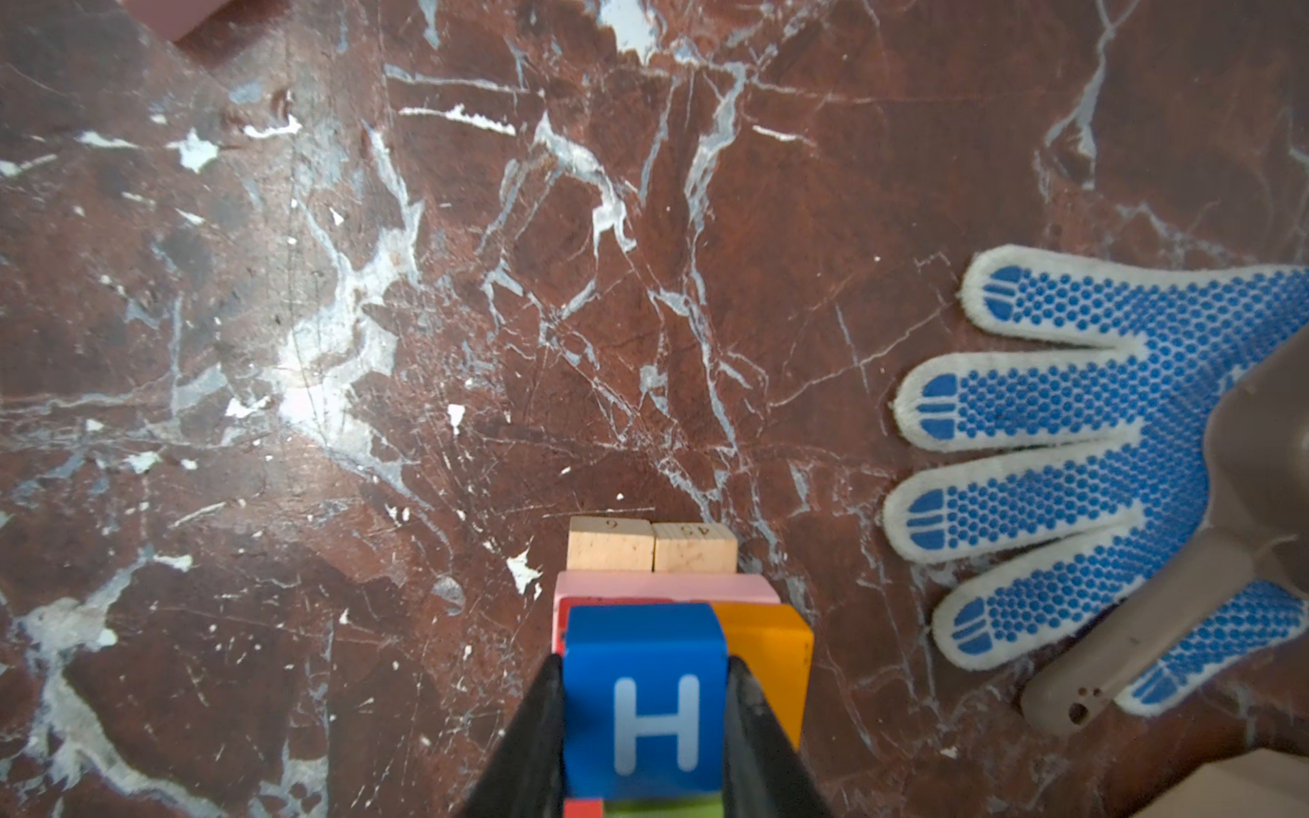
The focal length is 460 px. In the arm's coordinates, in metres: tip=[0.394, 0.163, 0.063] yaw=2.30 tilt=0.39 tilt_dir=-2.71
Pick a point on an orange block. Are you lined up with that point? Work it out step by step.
Orange block: pixel (770, 637)
Spot straight below the gripper: (632, 676)
Offset right in the picture ≈ 0.033 m
Offset up in the picture ≈ 0.000 m
Picture right, in the arm's axes = (cos(yaw), sin(yaw)) = (cos(2.30), sin(2.30)) = (-0.666, 0.746)
Picture up, in the arm's axes = (-sin(yaw), cos(yaw)) = (-0.746, -0.666)
Move = offset right × picture right + offset up × picture up = 0.033 × (-0.666, 0.746) + 0.000 × (-0.746, -0.666) = (-0.022, 0.025) m
New position = tip + move = (0.394, 0.163) + (-0.022, 0.025) = (0.372, 0.188) m
Length of the move = √((-0.022)² + 0.025²) = 0.033 m
Lined up (within 0.02 m)? 0.033 ≥ 0.02, so no
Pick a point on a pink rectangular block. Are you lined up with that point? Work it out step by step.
Pink rectangular block: pixel (629, 586)
Spot straight below the gripper: (632, 676)
Offset right in the picture ≈ 0.003 m
Offset up in the picture ≈ 0.004 m
Picture right, in the arm's axes = (cos(yaw), sin(yaw)) = (cos(2.30), sin(2.30)) = (-0.666, 0.746)
Picture up, in the arm's axes = (-sin(yaw), cos(yaw)) = (-0.746, -0.666)
Move = offset right × picture right + offset up × picture up = 0.003 × (-0.666, 0.746) + 0.004 × (-0.746, -0.666) = (-0.005, 0.000) m
New position = tip + move = (0.394, 0.163) + (-0.005, 0.000) = (0.389, 0.163) m
Length of the move = √((-0.005)² + 0.000²) = 0.005 m
Lined up (within 0.02 m)? 0.005 < 0.02, so yes
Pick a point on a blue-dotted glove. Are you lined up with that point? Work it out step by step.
Blue-dotted glove: pixel (1115, 404)
Spot straight below the gripper: (632, 676)
Offset right in the picture ≈ 0.167 m
Offset up in the picture ≈ 0.047 m
Picture right, in the arm's axes = (cos(yaw), sin(yaw)) = (cos(2.30), sin(2.30)) = (-0.666, 0.746)
Picture up, in the arm's axes = (-sin(yaw), cos(yaw)) = (-0.746, -0.666)
Move = offset right × picture right + offset up × picture up = 0.167 × (-0.666, 0.746) + 0.047 × (-0.746, -0.666) = (-0.146, 0.093) m
New position = tip + move = (0.394, 0.163) + (-0.146, 0.093) = (0.248, 0.256) m
Length of the move = √((-0.146)² + 0.093²) = 0.173 m
Lined up (within 0.02 m)? 0.173 ≥ 0.02, so no
